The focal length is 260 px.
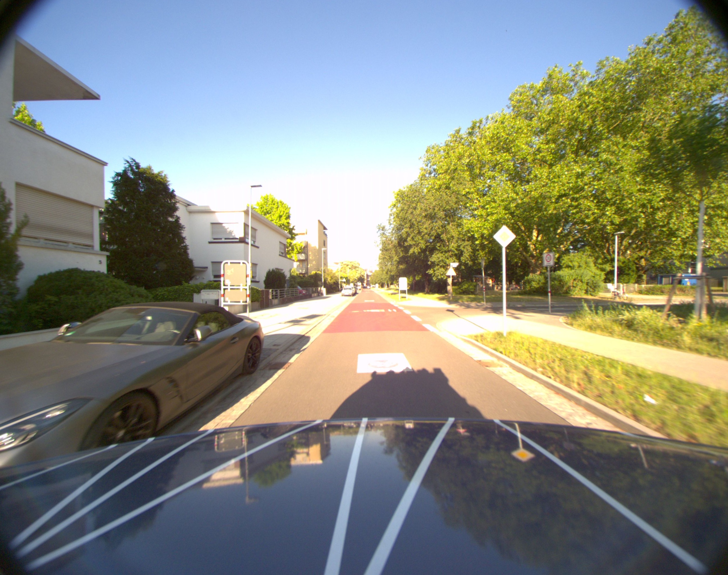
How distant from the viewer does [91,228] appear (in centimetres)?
907

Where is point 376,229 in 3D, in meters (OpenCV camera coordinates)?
(1.28, -6.82, 28.69)

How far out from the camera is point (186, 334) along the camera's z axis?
393 centimetres

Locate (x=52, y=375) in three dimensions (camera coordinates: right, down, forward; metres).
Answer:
(-2.83, 0.76, 2.31)

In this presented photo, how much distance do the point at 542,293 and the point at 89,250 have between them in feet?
100.0

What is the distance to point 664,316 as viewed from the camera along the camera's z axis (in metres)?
6.54

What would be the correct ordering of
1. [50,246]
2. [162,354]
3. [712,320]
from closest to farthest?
[162,354] < [712,320] < [50,246]

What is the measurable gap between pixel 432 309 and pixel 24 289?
51.4ft

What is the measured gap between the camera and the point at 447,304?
18532 millimetres

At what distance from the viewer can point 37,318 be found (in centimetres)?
673

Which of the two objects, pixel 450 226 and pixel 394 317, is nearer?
pixel 394 317

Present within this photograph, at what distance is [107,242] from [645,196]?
29.7m

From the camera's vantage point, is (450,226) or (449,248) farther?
(449,248)

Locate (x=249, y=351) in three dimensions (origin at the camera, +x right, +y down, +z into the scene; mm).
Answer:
(-2058, 1088, 4544)

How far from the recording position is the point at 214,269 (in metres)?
20.9

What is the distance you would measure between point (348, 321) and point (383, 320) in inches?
76.8

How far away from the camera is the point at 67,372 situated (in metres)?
2.36

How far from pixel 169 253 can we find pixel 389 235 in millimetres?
19646

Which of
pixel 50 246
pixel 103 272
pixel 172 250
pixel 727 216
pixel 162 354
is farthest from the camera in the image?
pixel 727 216

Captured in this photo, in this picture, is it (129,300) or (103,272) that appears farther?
(103,272)

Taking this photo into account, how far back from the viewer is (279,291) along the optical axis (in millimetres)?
21427

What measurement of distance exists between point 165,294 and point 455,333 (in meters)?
14.3

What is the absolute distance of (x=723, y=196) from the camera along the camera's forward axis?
59.1 ft
